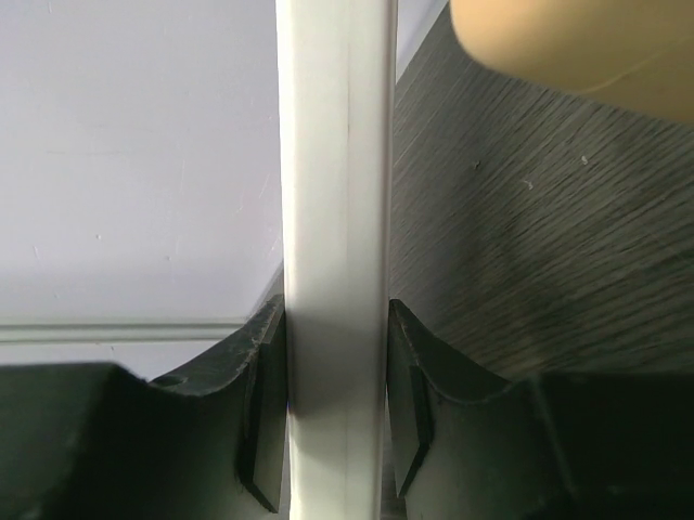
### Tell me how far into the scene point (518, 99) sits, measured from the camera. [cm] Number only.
14.9

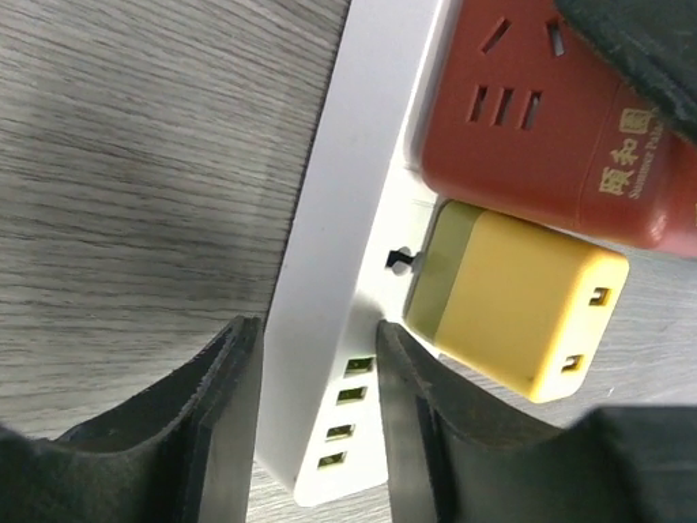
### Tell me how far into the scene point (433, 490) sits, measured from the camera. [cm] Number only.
7.5

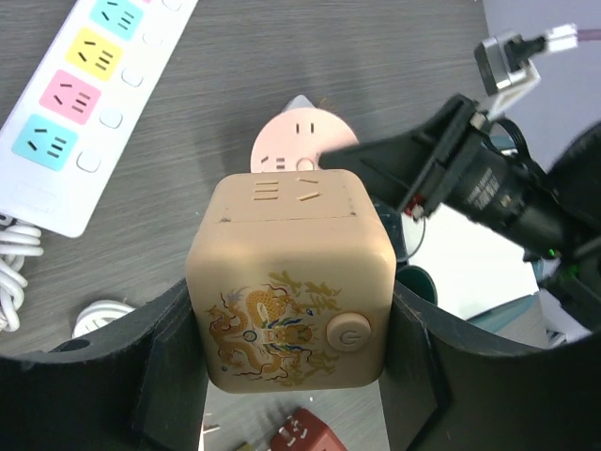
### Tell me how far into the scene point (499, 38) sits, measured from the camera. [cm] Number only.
26.8

